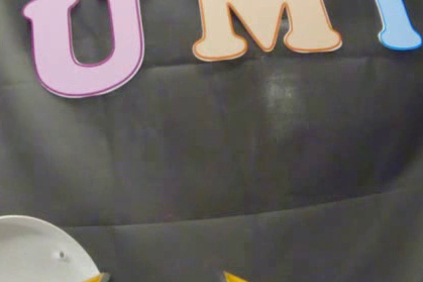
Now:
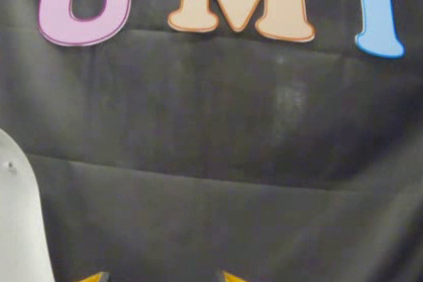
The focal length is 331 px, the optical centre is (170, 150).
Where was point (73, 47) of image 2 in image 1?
[86, 97]
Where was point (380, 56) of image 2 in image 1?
[402, 49]
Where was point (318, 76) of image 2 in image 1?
[352, 83]
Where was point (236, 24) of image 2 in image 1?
[265, 44]
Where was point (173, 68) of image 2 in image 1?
[206, 104]
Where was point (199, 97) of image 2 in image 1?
[242, 130]
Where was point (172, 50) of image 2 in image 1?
[201, 84]
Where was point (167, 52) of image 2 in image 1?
[196, 87]
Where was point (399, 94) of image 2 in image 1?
out of view
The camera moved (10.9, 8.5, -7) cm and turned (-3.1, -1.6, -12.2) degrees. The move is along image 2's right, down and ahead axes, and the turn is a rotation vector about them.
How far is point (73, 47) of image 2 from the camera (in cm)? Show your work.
Match in image 1: (86, 97)
Lens distortion: too large to triangulate
Depth ≈ 74.2 cm
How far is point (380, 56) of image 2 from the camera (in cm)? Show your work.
Match in image 1: (402, 49)
Lens distortion: too large to triangulate
Depth ≈ 65.7 cm
